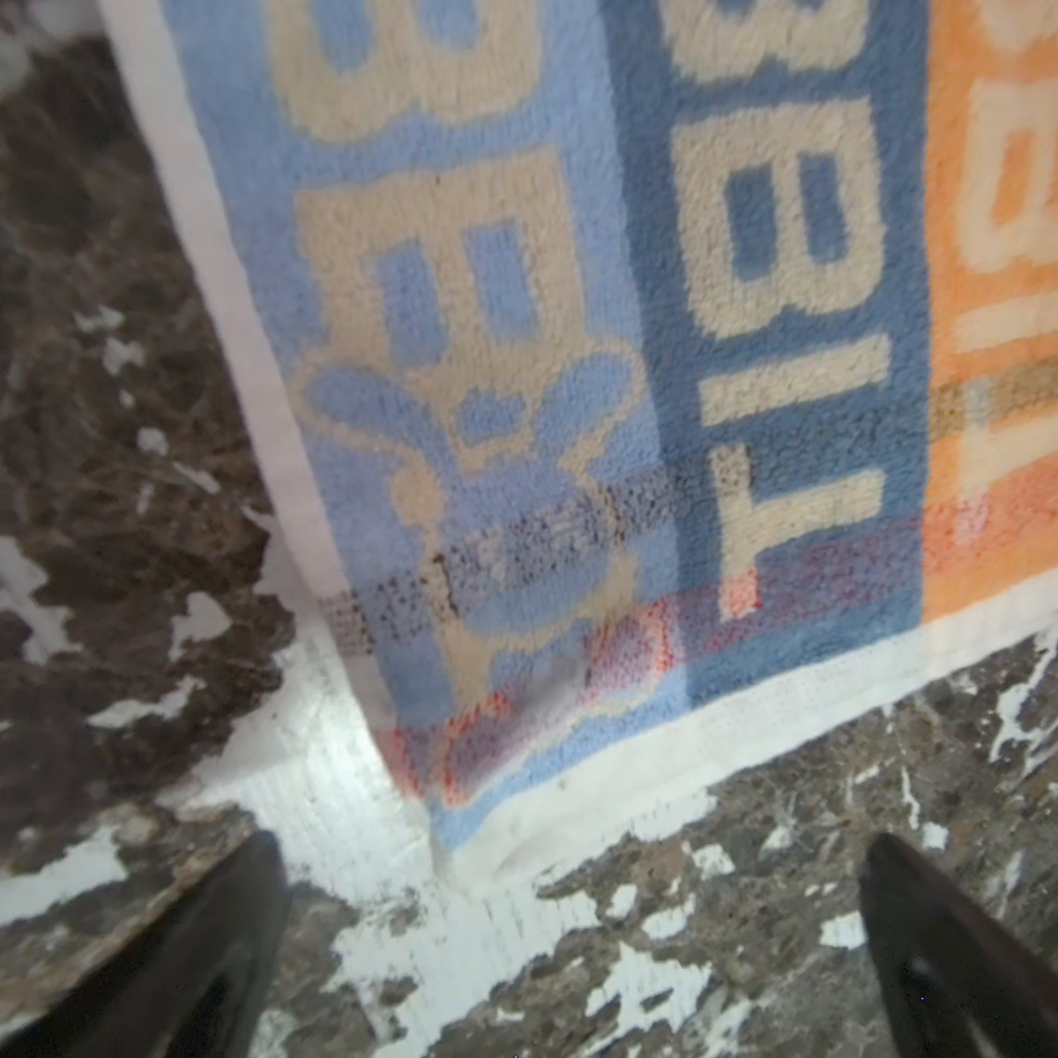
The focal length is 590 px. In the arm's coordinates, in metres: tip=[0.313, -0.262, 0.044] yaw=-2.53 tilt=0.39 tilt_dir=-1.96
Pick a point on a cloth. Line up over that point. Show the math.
Cloth: at (727, 321)
Where the gripper would land: (510, 749)
Error right in the picture ≈ 0.044 m
Error up in the picture ≈ 0.080 m
Picture right, in the arm's axes = (cos(yaw), sin(yaw)) = (cos(-2.53), sin(-2.53)) = (-0.819, -0.574)
Picture up, in the arm's axes = (-sin(yaw), cos(yaw)) = (0.574, -0.819)
Move = error right × picture right + error up × picture up = 0.044 × (-0.819, -0.574) + 0.080 × (0.574, -0.819) = (0.010, -0.091) m
Goal = tip + move = (0.313, -0.262) + (0.010, -0.091) = (0.323, -0.353) m
Distance to move = √(0.010² + (-0.091)²) = 0.092 m
Lined up before moving (within 0.02 m)? 0.092 ≥ 0.02, so no
